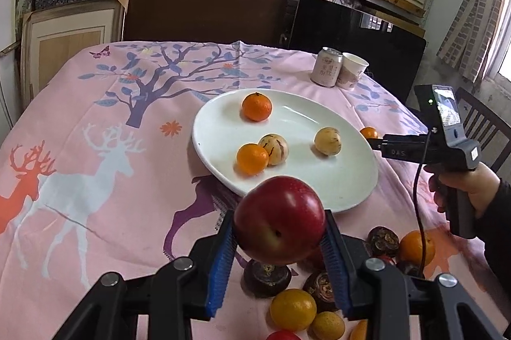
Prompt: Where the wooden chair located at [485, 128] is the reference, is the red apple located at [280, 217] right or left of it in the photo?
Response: Left

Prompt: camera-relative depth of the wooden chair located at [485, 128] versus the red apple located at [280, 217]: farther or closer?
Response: Farther

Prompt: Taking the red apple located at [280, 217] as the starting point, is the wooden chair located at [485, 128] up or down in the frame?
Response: Up

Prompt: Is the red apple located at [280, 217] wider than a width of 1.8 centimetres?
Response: Yes

